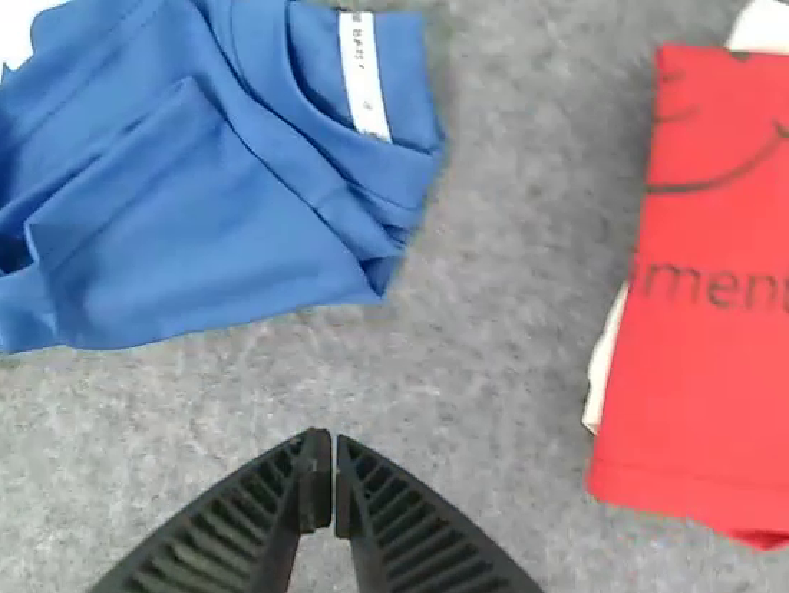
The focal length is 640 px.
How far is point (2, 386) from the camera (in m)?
0.251
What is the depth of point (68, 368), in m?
0.251
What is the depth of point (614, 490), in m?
0.239
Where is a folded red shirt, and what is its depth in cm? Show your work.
Pixel: (723, 287)
Edge pixels: (702, 46), (702, 523)
Span in the image = 523 - 46 = 477 px
Real span ≈ 16.4 cm
Distance from the camera = focal length · real span / span in the image = 640 · 16.4 / 477 = 22.0 cm
